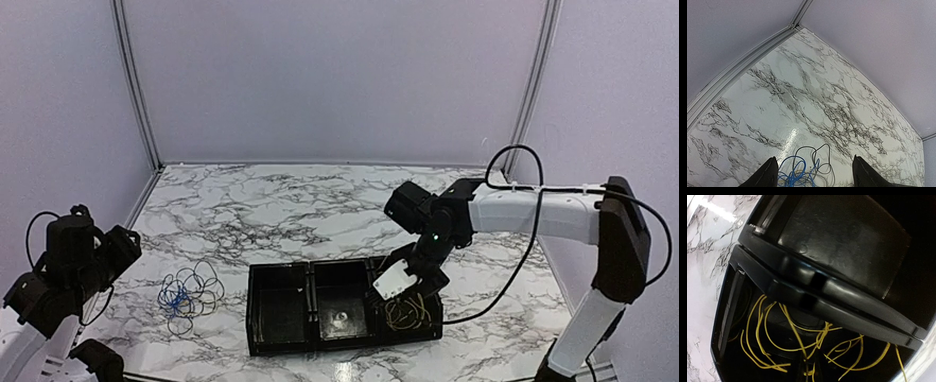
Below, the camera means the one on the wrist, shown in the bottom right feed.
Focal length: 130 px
- What's the distance from my viewpoint to the surface at (702,274) in centimeters?
- 11.5 centimeters
- The surface at (744,221) — depth in centimeters?
- 10.9 centimeters
- Where along the depth axis is the surface at (771,219), counting from the camera in centimeters?
- 7.6 centimeters
- How big is the depth gap between the surface at (775,344) and the surface at (831,321) in centimeters?
- 8.5 centimeters
- What's the distance to the surface at (856,318) from the camera position in centimeters?
- 6.2 centimeters
- i need the depth for the surface at (849,233)
[centimeters]
- 12.5 centimeters
